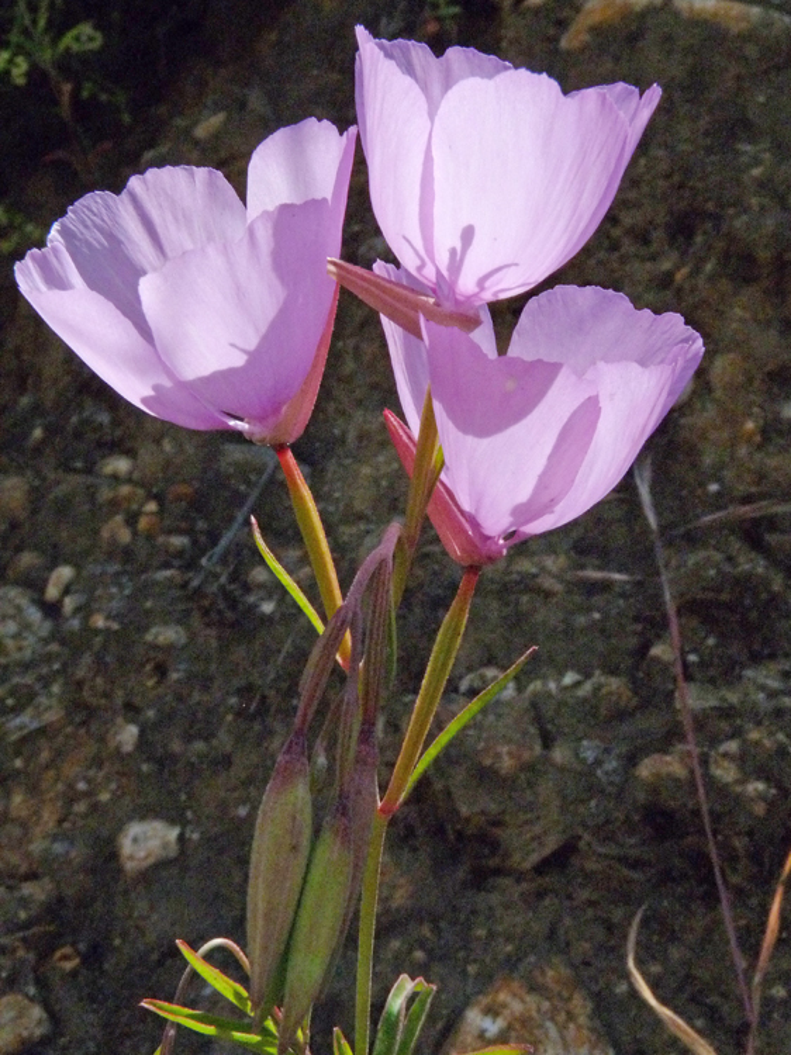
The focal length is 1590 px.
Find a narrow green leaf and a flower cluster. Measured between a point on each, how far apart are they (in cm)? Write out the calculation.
Narrow green leaf: at (465, 719), depth ≈ 19.6 cm
Flower cluster: at (456, 253), depth ≈ 17.2 cm
Difference in the image plane ≈ 5.3 cm
Depth difference = 19.6 - 17.2 = 2.4 cm
Total distance = sqrt(difference in the image plane^2 + depth difference^2) = sqrt(5.3^2 + 2.4^2) = 5.8 cm
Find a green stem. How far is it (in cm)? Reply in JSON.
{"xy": [429, 691], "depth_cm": 18.6}
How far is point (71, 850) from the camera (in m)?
0.286
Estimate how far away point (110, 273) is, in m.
0.180
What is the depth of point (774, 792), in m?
0.258
